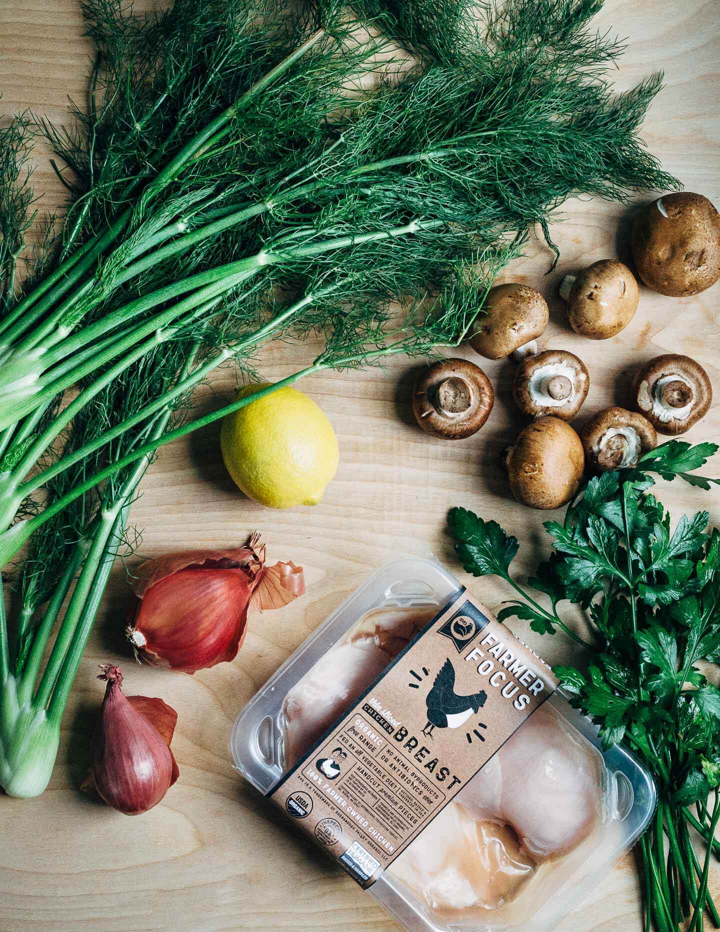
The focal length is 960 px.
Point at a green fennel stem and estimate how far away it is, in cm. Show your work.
Position in the image: (153, 404)
Opposite edges: (7, 486), (340, 284)
Span in pixels = √((340 − 7)² + (486 − 284)²) = 389 px
Real span ≈ 21.8 cm
Depth = focal length × real span / span in pixels = 960 × 21.8 / 389 = 53.8 cm
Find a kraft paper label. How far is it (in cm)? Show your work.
Position in the image: (414, 738)
Opposite edges: (316, 842), (511, 635)
Span in pixels = √((511 − 316)² + (842 − 635)²) = 284 px
Real span ≈ 16.0 cm
Depth = focal length × real span / span in pixels = 960 × 16.0 / 284 = 54.1 cm
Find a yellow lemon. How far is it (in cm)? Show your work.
Position in the image: (279, 448)
Opposite edges: (240, 390), (317, 503)
Span in pixels = √((317 − 240)² + (503 − 390)²) = 137 px
Real span ≈ 7.8 cm
Depth = focal length × real span / span in pixels = 960 × 7.8 / 137 = 54.7 cm
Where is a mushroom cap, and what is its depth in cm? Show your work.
Position in the image: (545, 463)
Opposite edges: (536, 507), (555, 418)
Span in pixels = √((555 − 536)² + (507 − 418)²) = 91 px
Real span ≈ 5.5 cm
Depth = focal length × real span / span in pixels = 960 × 5.5 / 91 = 58.0 cm
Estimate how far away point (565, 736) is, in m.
0.558
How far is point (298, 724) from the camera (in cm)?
54.7
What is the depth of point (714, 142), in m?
0.608
